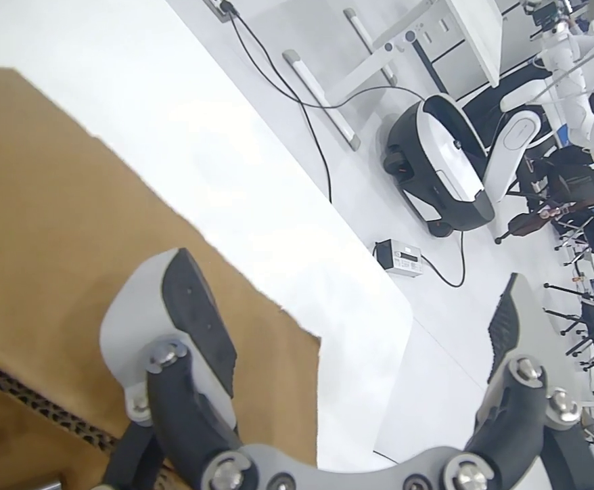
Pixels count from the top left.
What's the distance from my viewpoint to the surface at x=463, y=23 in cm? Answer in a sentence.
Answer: The surface at x=463, y=23 sits about 92.4 centimetres away.
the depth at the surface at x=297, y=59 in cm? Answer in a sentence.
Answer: Its depth is about 138.1 centimetres.
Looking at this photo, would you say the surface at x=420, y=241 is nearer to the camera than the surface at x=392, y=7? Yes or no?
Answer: yes
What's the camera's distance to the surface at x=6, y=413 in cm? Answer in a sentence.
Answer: That's 19.5 centimetres.
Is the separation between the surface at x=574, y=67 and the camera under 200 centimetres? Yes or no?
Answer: yes
